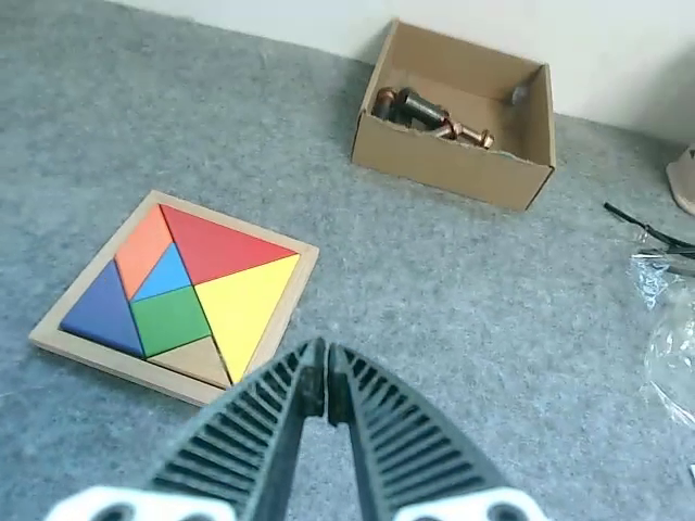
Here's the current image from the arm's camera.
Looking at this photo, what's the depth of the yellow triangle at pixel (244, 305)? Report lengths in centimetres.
About 29.1 centimetres from the camera.
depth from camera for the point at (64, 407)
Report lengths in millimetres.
I'd estimate 247 millimetres.
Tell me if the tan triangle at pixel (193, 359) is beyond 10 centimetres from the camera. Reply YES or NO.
YES
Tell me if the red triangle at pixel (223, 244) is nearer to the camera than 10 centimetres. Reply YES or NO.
NO
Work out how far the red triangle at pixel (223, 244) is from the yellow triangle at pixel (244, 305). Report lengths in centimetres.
It comes to 4.7 centimetres.
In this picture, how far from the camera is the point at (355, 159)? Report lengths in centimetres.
Its depth is about 39.5 centimetres.
